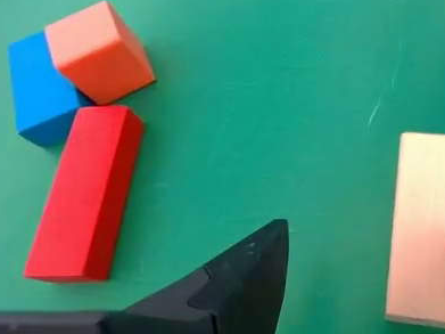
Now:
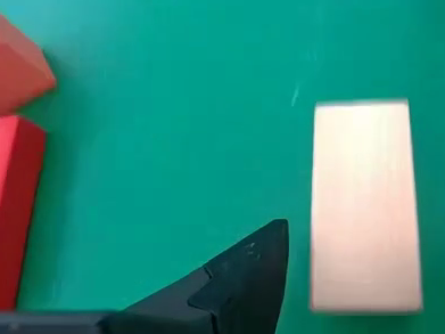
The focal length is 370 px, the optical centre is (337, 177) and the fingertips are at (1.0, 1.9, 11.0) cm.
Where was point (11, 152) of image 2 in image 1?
[118, 140]
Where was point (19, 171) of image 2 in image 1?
[122, 157]
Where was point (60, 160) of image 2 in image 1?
[153, 149]
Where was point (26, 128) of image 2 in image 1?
[131, 119]
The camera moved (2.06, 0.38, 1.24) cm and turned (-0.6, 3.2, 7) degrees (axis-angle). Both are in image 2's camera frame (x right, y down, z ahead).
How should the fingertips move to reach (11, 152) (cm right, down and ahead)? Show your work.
Match in image 1: (118, 140)
Lens distortion: small
Corrected for the turn = (118, 140) rotated by (0.6, -3.2, -7) degrees = (86, 164)
Disparity in x = 86 - 11 = 75 px
Pixels from centre = 86 - 337 = -251 px
Depth = (focal length * move right - pixels from centre * move ahead) / disparity = (370 * 2.06 - (-251) * 1.24) / 75 = (762.2 - (-311.24)) / 75 = 1073.44 / 75 = 14.3 cm
Right of the camera ~ -12.8 cm
Down from the camera ~ -1.0 cm
Offset = (right, down, depth) - fingertips = (-12.8, -1.0, 14.3) - (1.0, 1.9, 11.0) = (-13.8, -2.9, 3.3) cm
Is that point where the fingertips would close? no
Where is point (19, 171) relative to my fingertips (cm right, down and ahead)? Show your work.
Match in image 1: (122, 157)
Lens distortion: small
Corrected for the turn = (122, 157) rotated by (0.6, -3.2, -7) degrees = (92, 181)
Disparity in x = 92 - 19 = 73 px
Pixels from centre = 92 - 337 = -245 px
Depth = (focal length * move right - pixels from centre * move ahead) / disparity = (370 * 2.06 - (-245) * 1.24) / 73 = (762.2 - (-303.8)) / 73 = 1066 / 73 = 14.6 cm
Right of the camera ~ -12.7 cm
Down from the camera ~ -0.2 cm
Offset = (right, down, depth) - fingertips = (-12.7, -0.2, 14.6) - (1.0, 1.9, 11.0) = (-13.7, -2.1, 3.6) cm
Is that point where the fingertips would close? no
